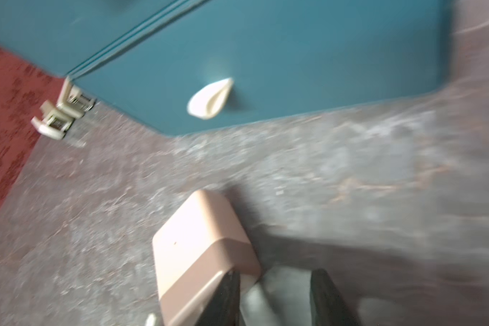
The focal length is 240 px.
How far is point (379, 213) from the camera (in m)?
0.094
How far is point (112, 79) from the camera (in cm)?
13.0
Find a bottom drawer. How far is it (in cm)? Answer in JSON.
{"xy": [329, 32], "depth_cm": 8.5}
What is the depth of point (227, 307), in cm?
7.5
